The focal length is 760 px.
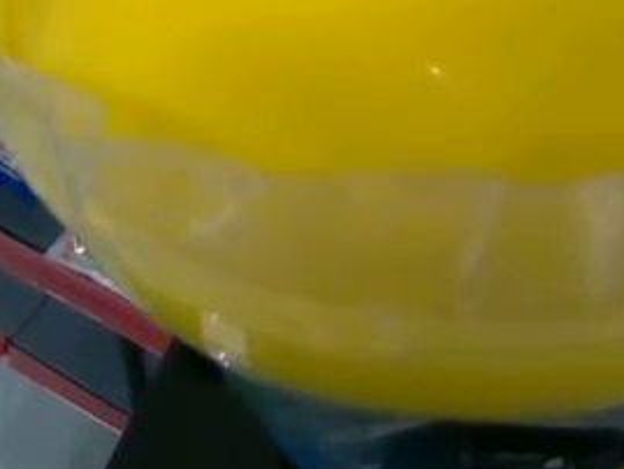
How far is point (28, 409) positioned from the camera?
1.197 m

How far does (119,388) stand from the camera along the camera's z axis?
1127 millimetres

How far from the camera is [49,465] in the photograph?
1164mm

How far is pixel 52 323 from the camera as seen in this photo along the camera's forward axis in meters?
1.180
